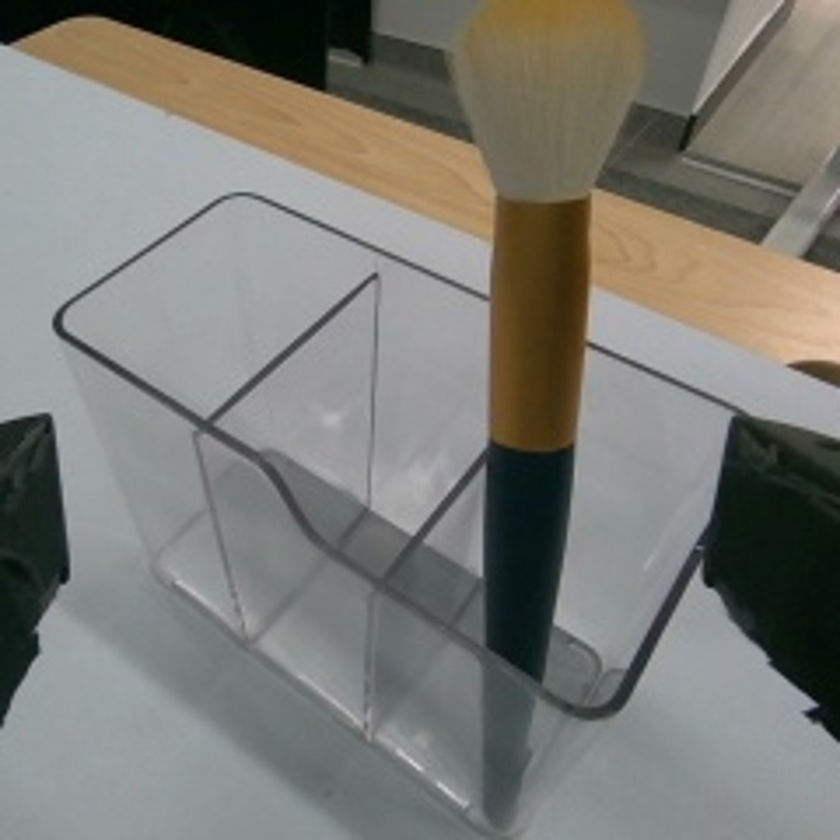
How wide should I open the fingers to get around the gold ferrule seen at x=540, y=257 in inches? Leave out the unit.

0.6

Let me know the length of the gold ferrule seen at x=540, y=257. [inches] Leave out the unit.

1.7

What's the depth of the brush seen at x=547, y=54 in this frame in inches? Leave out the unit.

4.4

